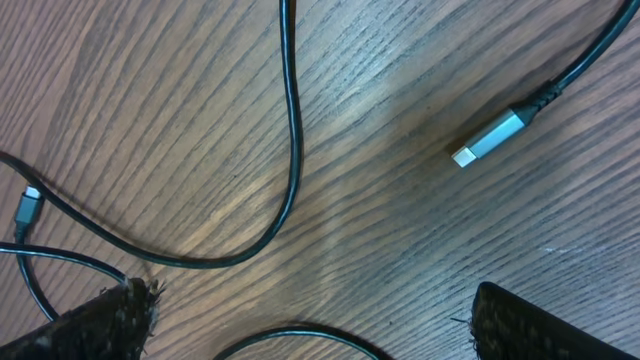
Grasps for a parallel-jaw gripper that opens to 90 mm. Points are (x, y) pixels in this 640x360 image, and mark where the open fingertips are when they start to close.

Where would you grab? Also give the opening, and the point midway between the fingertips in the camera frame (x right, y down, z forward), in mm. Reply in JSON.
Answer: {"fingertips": [[475, 95], [527, 156]], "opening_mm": 31, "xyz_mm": [72, -21, 127]}

